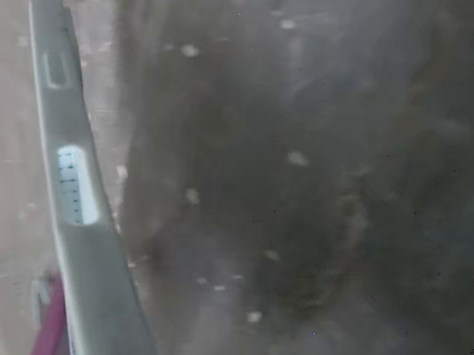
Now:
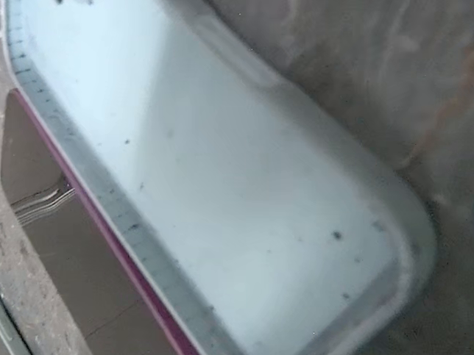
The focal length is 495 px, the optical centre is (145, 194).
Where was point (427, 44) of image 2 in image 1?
[381, 84]
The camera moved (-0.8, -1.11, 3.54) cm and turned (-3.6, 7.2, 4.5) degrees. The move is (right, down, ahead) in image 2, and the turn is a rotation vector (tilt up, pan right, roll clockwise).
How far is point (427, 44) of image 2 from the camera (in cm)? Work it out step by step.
Match in image 1: (381, 84)
Lens distortion: small, but non-square pixels can throw off triangulation
Depth by eye ≈ 7.6 cm
